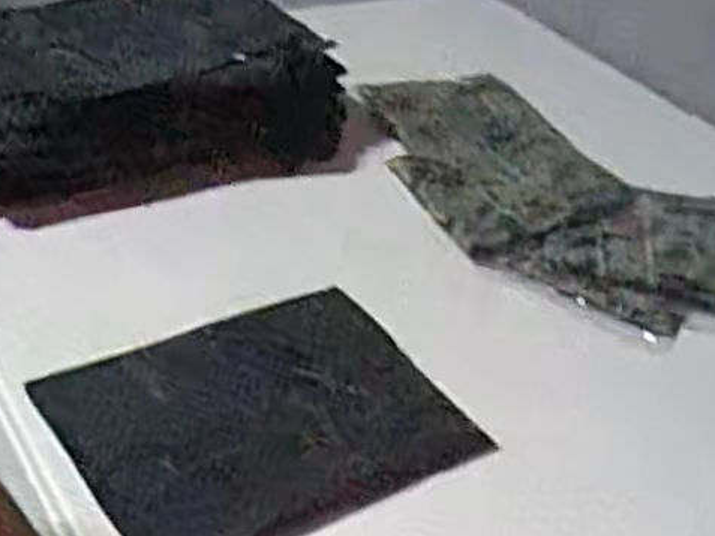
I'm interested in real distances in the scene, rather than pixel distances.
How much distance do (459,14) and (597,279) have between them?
1.507 feet

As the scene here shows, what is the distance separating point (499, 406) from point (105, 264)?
0.871 ft

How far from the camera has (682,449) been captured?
69.2cm

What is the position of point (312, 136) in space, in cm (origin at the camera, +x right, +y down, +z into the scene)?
(-3.1, -9.1, 75.5)

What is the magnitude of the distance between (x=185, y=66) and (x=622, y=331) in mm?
331

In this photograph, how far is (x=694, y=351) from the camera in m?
0.652

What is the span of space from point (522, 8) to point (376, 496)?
1.955 ft

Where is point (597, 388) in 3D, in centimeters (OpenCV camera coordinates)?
(15.0, 7.6, 68.5)

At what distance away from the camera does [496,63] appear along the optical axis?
3.411 ft

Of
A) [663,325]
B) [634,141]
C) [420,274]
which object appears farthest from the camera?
[634,141]

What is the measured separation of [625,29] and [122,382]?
1.723 feet

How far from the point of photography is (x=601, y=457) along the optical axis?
701mm

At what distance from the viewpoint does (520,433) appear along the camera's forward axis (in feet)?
2.366

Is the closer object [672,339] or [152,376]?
[152,376]

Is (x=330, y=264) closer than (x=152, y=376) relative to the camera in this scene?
No

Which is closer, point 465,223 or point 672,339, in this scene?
point 672,339

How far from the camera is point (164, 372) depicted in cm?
54.8

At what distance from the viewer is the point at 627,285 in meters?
0.648

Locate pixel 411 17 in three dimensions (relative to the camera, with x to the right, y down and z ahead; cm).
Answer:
(5.3, -24.8, 107.9)

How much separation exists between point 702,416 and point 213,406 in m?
0.315

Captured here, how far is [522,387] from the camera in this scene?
69.9cm

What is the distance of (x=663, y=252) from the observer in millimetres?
660

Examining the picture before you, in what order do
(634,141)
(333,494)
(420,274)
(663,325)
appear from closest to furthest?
(333,494) < (663,325) < (420,274) < (634,141)
